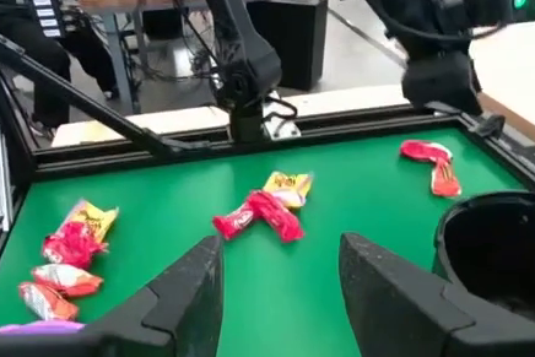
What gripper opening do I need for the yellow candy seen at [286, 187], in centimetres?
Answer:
Just about 6 cm.
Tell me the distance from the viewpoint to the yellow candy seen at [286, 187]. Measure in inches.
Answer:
Around 22 in.
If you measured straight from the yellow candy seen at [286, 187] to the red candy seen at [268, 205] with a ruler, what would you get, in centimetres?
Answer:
About 5 cm apart.
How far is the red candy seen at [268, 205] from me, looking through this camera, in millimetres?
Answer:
Looks like 516 mm.
